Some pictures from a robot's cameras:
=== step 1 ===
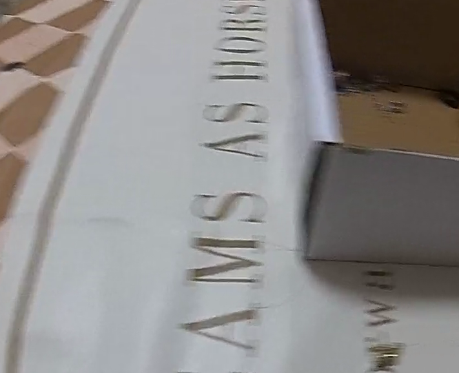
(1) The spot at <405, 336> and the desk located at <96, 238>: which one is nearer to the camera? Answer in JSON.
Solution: {"answer": "spot at <405, 336>"}
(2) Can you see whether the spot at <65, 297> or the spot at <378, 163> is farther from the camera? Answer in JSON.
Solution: {"answer": "spot at <65, 297>"}
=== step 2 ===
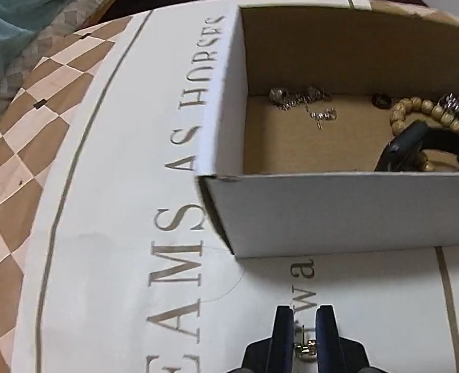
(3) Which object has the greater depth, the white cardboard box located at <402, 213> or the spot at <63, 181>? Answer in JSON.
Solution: {"answer": "spot at <63, 181>"}
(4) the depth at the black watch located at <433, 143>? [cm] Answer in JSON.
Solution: {"answer_cm": 15.0}
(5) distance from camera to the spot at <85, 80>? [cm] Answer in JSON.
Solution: {"answer_cm": 26.4}
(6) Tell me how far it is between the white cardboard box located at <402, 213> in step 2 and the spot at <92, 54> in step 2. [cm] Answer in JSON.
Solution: {"answer_cm": 32.2}
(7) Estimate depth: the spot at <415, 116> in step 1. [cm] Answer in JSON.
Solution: {"answer_cm": 20.0}
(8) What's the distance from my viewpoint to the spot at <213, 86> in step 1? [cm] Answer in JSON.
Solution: {"answer_cm": 22.0}
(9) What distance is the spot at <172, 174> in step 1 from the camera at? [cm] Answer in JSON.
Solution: {"answer_cm": 18.4}
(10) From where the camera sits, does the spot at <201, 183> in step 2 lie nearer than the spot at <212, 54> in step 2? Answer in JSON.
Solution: {"answer": true}
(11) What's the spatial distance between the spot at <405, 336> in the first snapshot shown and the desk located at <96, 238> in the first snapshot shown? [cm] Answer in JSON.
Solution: {"answer_cm": 13.6}
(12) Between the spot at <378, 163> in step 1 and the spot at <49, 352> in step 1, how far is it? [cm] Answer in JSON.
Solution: {"answer_cm": 13.8}
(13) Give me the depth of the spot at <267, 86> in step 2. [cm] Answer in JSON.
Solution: {"answer_cm": 20.2}
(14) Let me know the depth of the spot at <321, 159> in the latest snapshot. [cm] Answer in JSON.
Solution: {"answer_cm": 17.4}
